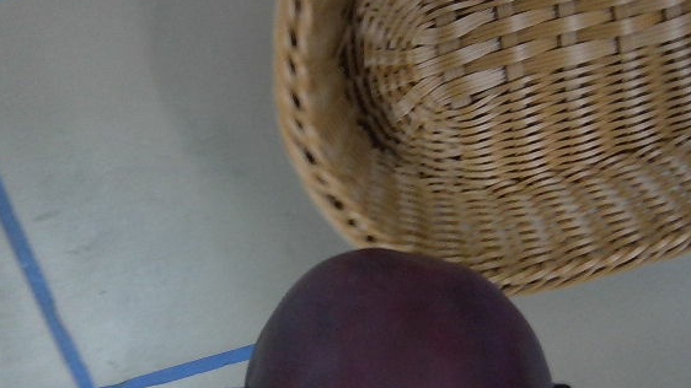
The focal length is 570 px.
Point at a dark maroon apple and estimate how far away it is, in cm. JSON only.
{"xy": [398, 377], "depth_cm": 12.4}
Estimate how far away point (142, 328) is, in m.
0.35
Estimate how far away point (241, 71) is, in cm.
31.0
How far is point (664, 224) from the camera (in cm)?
31.5
